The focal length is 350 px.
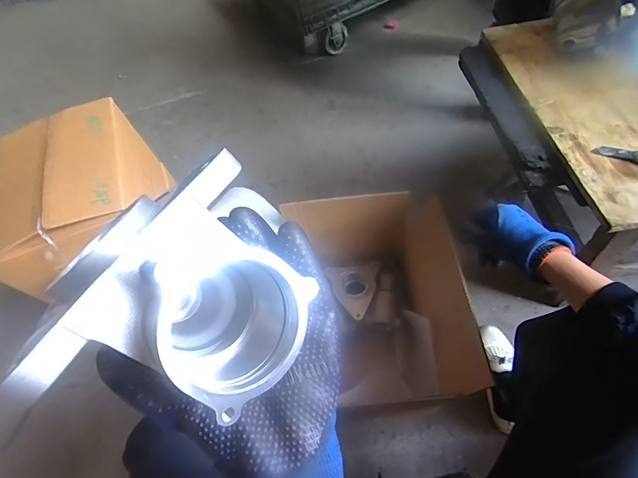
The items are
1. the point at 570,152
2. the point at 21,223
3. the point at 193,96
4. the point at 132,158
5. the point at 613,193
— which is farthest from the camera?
the point at 193,96

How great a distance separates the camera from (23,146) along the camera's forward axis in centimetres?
79.2

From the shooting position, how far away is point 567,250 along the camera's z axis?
40.9 centimetres

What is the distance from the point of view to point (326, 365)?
20.2 cm

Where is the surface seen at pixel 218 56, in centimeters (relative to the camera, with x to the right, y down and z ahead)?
(-46.0, -84.5, 171.5)

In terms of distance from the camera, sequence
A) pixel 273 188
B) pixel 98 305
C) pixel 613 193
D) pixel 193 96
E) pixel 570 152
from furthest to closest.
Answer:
pixel 193 96 → pixel 273 188 → pixel 570 152 → pixel 613 193 → pixel 98 305

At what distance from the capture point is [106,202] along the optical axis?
0.67 m

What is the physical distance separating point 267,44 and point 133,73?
2.066 feet

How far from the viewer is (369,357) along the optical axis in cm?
79.7

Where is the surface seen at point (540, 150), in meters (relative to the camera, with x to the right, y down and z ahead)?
(0.341, -0.136, 0.528)

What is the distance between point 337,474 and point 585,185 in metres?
0.50

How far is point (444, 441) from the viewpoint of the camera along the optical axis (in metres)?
0.74

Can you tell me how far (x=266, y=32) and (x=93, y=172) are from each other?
1279mm

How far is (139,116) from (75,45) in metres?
0.71

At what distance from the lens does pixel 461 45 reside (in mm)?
1382

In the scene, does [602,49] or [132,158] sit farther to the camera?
[132,158]

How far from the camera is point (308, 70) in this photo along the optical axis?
1.56 m

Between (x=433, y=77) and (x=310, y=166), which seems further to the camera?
(x=433, y=77)

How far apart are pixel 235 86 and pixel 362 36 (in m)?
0.60

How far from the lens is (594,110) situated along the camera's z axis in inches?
21.94

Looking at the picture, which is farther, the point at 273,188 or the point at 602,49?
the point at 273,188

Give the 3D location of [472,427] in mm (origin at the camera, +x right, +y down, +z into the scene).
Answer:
(335, 411, 733)

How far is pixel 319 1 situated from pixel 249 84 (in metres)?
0.42
